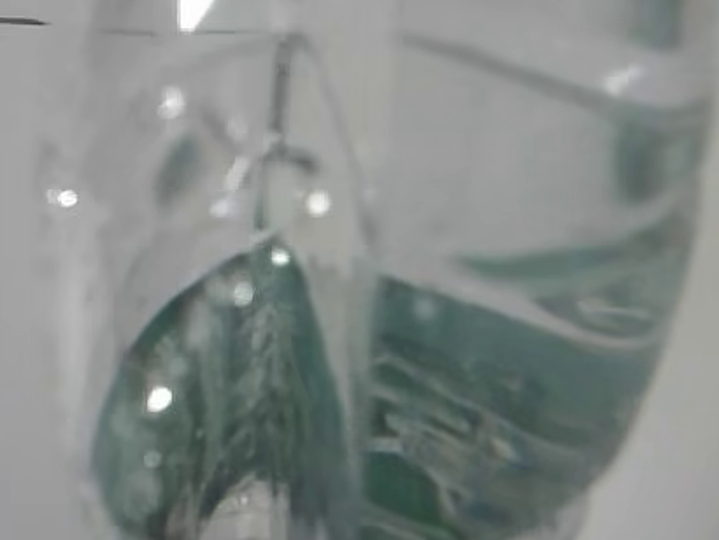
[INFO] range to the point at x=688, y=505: 244 millimeters
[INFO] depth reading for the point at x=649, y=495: 262 millimeters
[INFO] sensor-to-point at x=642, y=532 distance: 264 millimeters
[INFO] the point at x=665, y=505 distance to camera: 254 millimeters
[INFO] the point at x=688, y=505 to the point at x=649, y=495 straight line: 18 millimeters
